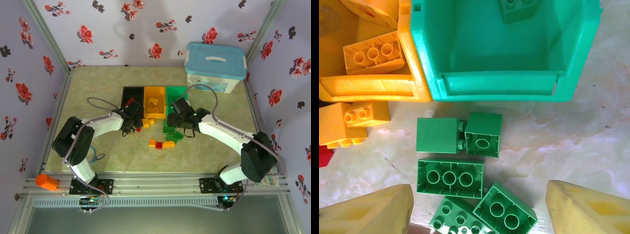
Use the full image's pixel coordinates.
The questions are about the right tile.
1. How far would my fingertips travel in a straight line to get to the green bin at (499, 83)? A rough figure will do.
The distance separating the green bin at (499, 83) from the fingertips is 4 inches.
